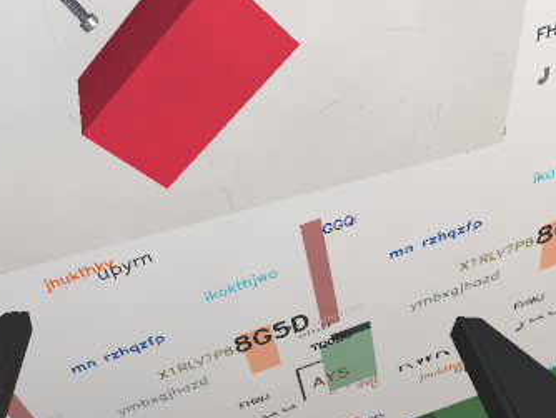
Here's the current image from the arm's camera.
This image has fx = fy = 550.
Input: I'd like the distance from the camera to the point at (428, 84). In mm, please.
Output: 300 millimetres
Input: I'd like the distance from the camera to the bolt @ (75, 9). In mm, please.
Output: 211 millimetres
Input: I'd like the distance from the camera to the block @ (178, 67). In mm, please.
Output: 191 millimetres
